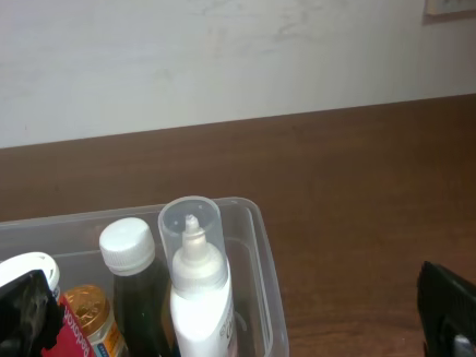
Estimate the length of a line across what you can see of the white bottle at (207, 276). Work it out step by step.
Actual size: about 2.9 cm
Edge pixels: (172, 281), (229, 274)
Size in pixels = sqrt((229 - 172)^2 + (281 - 274)^2) = 57 px
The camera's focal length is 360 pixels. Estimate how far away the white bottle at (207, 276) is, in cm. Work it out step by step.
Depth = focal length * actual size / size in pixels = 360 * 2.9 / 57 = 18.3 cm
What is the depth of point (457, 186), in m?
0.396
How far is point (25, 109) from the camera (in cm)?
61.6
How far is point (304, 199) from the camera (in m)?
0.409
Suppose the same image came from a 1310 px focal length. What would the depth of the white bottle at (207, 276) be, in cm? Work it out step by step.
Depth = focal length * actual size / size in pixels = 1310 * 2.9 / 57 = 66.6 cm
